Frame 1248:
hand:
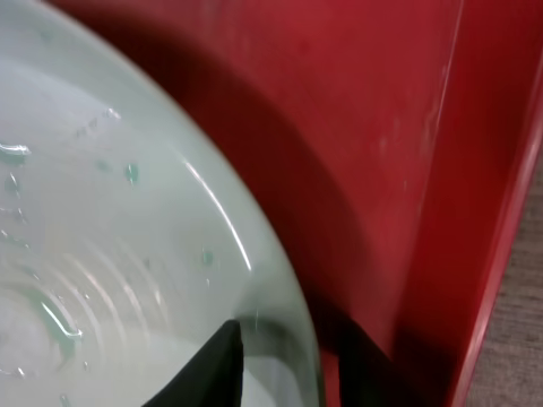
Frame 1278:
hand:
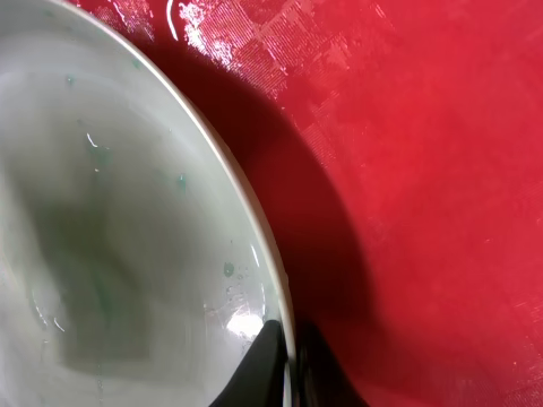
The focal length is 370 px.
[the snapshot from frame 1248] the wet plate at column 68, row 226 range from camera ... 10cm
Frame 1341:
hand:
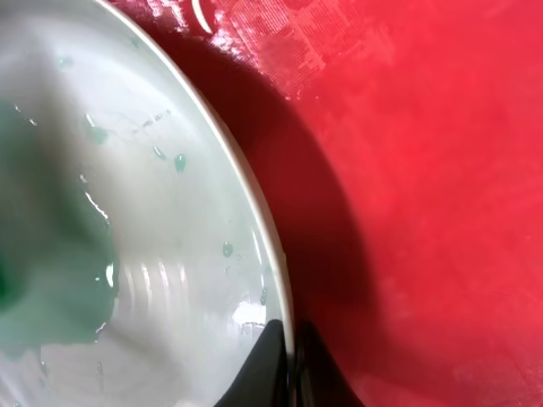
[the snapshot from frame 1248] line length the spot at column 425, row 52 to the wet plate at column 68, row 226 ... 10cm
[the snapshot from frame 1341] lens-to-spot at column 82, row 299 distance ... 13cm
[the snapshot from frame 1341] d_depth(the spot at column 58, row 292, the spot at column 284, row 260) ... 4cm
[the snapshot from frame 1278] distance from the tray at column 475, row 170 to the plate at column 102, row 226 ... 11cm
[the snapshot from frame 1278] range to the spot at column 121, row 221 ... 12cm
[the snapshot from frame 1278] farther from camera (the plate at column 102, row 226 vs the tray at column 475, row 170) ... The plate
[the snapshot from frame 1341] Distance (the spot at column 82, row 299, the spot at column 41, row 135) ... 6cm
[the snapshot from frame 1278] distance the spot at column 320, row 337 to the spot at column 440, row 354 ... 3cm
